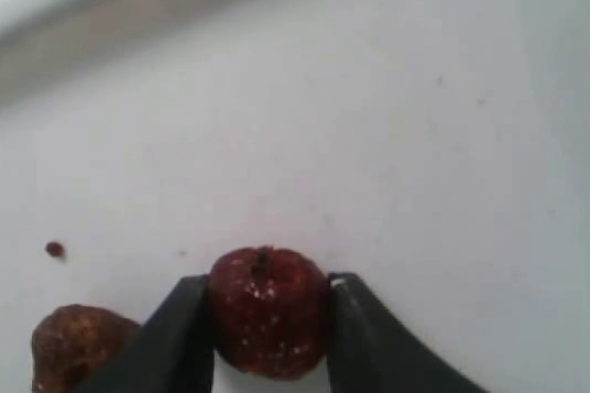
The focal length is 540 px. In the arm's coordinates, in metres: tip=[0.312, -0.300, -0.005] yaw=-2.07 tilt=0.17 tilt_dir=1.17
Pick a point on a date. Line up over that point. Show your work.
Date: pixel (265, 318)
Spot straight below the gripper: (270, 314)
Error right in the image ≈ 0.001 m
Error up in the image ≈ 0.009 m
Image right, in the arm's axes = (cos(yaw), sin(yaw)) = (cos(-2.07), sin(-2.07)) = (-0.479, -0.878)
Image up, in the arm's axes = (-sin(yaw), cos(yaw)) = (0.878, -0.479)
Move = error right × image right + error up × image up = 0.001 × (-0.479, -0.878) + 0.009 × (0.878, -0.479) = (0.007, -0.005) m
Target = tip + move = (0.312, -0.300) + (0.007, -0.005) = (0.319, -0.305) m
Distance to move = √(0.007² + (-0.005)²) = 0.009 m
Lined up to begin with (within 0.02 m)? 0.009 < 0.02, so yes
